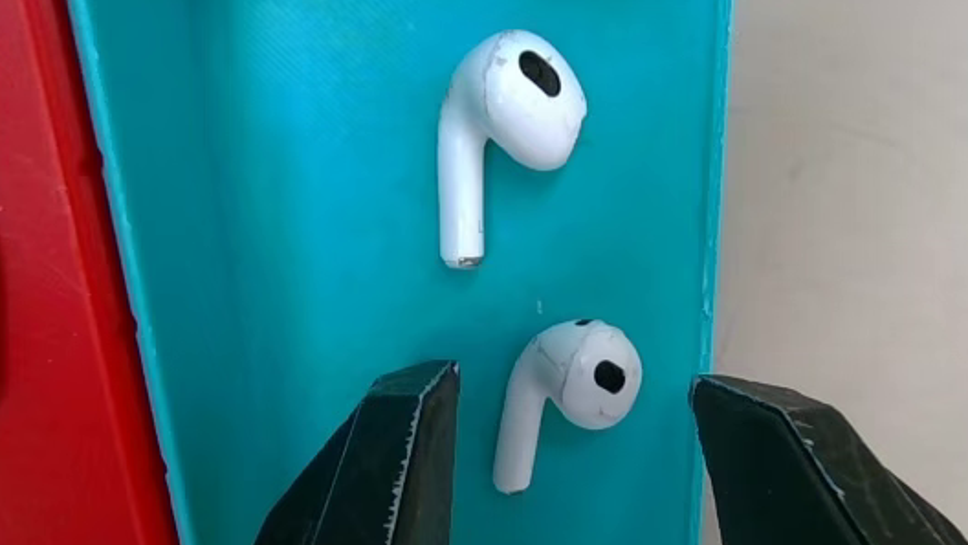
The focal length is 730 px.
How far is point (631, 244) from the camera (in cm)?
10.7
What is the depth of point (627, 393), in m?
0.10
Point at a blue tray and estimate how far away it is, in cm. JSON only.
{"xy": [270, 54], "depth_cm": 9.5}
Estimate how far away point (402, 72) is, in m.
0.10
